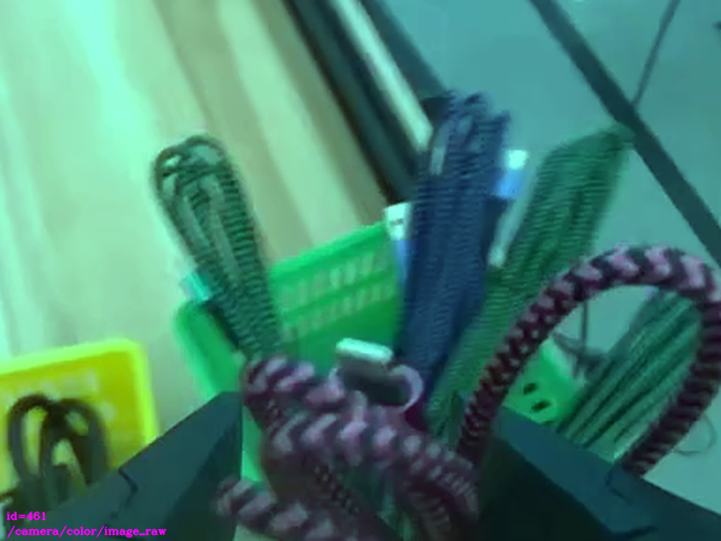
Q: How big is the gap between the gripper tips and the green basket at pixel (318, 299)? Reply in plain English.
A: Around 0.127 m, I'd say.
